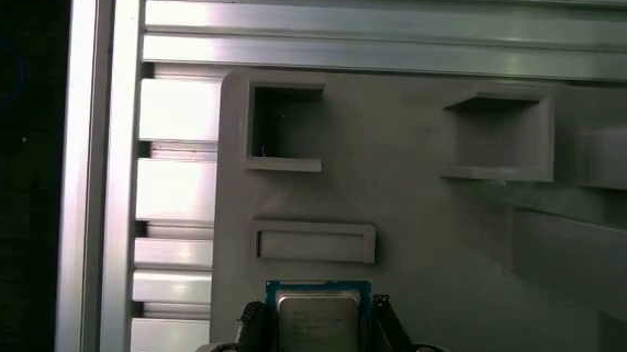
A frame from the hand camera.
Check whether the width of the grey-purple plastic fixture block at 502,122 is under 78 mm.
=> Yes
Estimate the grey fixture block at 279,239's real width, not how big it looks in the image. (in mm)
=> 17
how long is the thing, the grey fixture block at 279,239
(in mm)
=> 55
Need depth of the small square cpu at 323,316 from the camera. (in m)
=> 0.144
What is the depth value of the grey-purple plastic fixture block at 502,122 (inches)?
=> 8.0
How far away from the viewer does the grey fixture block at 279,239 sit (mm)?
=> 201
